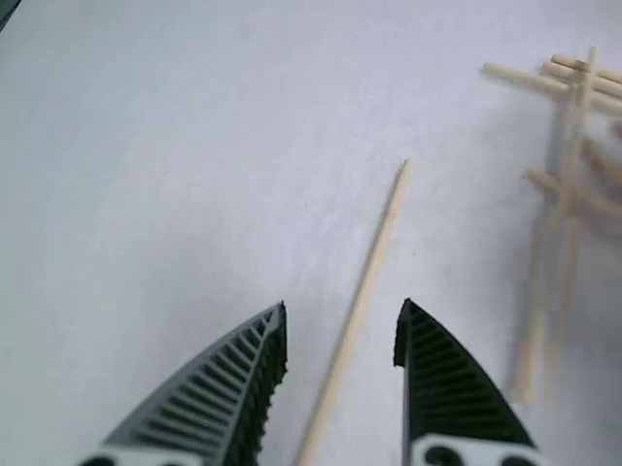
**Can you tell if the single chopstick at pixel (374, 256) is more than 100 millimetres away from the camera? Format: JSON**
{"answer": true}

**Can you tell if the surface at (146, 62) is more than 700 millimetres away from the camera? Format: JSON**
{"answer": false}

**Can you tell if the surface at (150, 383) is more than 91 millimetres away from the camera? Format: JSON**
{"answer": true}

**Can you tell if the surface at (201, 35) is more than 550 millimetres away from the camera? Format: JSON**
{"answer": false}

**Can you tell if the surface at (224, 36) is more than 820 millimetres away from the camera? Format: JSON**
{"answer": false}

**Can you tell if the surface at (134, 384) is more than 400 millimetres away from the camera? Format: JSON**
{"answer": false}

